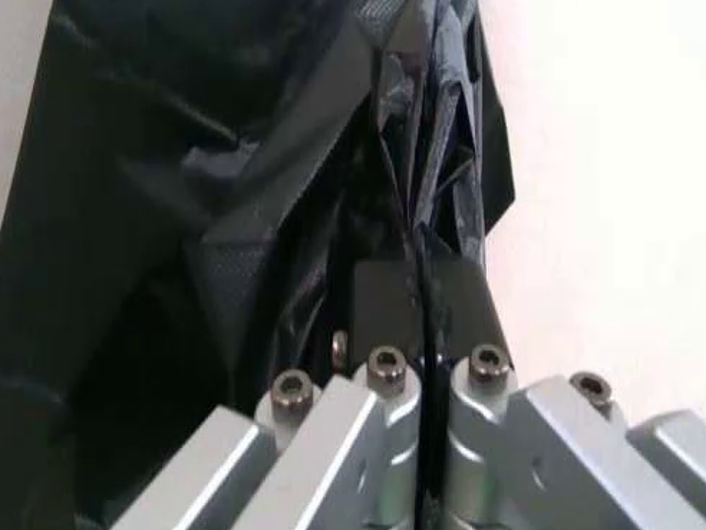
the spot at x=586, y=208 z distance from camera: 45.4 centimeters
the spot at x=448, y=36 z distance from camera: 13.0 centimeters
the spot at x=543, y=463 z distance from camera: 7.4 centimeters
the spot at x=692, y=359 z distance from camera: 84.5 centimeters
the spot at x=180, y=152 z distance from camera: 20.6 centimeters
